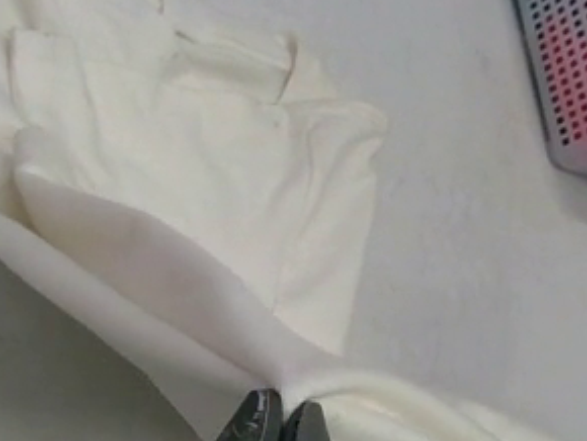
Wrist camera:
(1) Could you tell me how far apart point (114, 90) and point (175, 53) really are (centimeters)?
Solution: 5.4 centimeters or so.
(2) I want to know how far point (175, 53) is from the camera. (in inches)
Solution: Close to 17.3 inches.
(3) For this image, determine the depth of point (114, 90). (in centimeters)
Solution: I'd estimate 39.8 centimeters.
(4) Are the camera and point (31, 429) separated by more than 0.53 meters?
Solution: no
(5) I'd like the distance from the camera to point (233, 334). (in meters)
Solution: Roughly 0.173 meters from the viewpoint.
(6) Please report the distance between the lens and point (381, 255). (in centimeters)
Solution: Its depth is about 52.0 centimeters.
